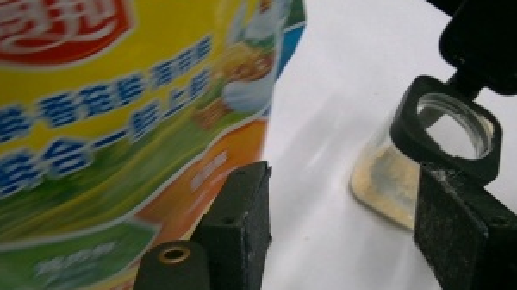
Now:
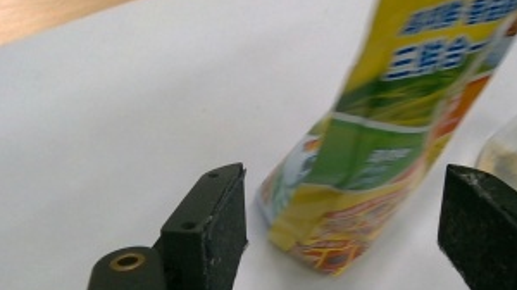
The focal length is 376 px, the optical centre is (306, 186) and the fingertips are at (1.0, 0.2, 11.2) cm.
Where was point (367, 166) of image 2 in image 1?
[51, 275]
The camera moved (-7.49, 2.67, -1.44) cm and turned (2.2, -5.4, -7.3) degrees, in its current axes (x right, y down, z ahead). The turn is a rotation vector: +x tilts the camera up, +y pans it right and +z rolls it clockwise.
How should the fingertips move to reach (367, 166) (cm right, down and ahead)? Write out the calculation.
Match in image 1: (51, 275)
Lens distortion: small
Without the rotation = (51, 275) rotated by (-2.2, 5.4, 7.3) degrees = (89, 255)
Parallax in x = 89 - 367 = -278 px
Pixels from centre = 89 - 306 = -217 px
Depth = (focal length × move right - pixels from centre × move ahead) / parallax = (376 × (-7.49) - (-217) × (-1.44)) / (-278) = (-2816.24 - 312.48) / (-278) = -3128.72 / (-278) = 11.3 cm
Right of the camera = (x - centre x) × depth / focal length = (367 - 306) × 11.3 / 376 = 1.8 cm
Down from the camera = (y - centre y) × depth / focal length = (166 - 186) × 11.3 / 376 = -0.6 cm
From the fingertips = (right, down, depth) - fingertips = (1.8, -0.6, 11.3) - (1.0, 0.2, 11.2) = (0.8, -0.8, 0.1) cm
Would the fingertips close on that exact spot? yes
